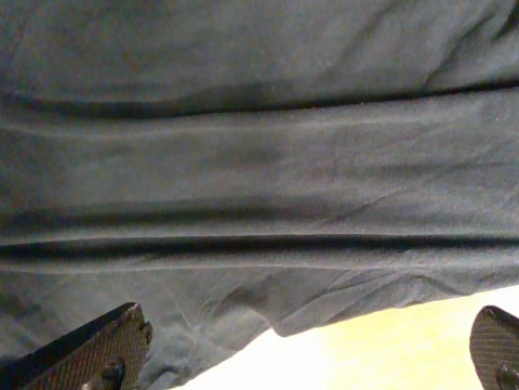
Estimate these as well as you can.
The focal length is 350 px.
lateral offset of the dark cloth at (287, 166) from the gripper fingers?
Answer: Estimate: 1.5 cm to the left.
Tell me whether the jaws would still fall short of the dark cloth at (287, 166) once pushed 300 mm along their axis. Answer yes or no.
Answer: no
